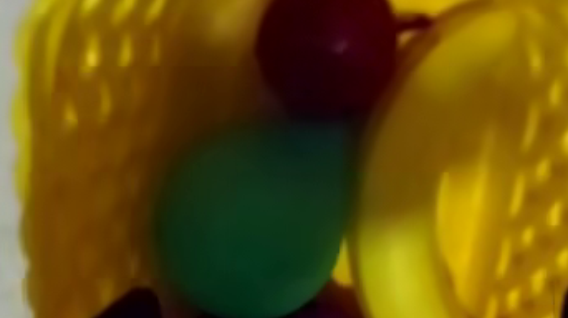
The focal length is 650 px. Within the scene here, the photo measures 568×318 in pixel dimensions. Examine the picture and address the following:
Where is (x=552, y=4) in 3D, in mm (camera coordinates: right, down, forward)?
(82, -49, 184)

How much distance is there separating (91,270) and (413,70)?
0.397 ft

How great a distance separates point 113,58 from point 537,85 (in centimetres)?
14.9

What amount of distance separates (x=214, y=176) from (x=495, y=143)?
110mm

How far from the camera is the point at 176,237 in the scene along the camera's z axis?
0.193 metres

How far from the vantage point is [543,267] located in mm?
225

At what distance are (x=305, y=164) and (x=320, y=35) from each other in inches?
1.54

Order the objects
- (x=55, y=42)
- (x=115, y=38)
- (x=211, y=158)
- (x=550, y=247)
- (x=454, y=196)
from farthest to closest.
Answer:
(x=454, y=196) → (x=550, y=247) → (x=211, y=158) → (x=115, y=38) → (x=55, y=42)

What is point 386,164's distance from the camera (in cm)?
20.7

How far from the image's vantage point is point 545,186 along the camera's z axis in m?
0.223

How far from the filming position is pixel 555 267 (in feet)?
0.718

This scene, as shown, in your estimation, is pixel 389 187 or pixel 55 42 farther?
pixel 389 187

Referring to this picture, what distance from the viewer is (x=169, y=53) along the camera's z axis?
7.97 inches

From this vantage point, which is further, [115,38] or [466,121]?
[466,121]

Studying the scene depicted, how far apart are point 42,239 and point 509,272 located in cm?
17.9

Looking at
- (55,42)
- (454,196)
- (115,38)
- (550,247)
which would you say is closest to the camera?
(55,42)

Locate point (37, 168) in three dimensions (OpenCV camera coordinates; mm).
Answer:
(-52, 2, 129)

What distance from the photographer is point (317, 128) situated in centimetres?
20.4

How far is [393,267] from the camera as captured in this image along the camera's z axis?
21.1 cm

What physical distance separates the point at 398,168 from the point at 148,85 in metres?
0.085

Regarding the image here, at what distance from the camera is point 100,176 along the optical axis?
0.537 ft

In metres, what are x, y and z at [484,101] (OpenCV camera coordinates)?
(0.073, -0.021, 0.229)

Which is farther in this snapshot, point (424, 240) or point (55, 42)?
point (424, 240)
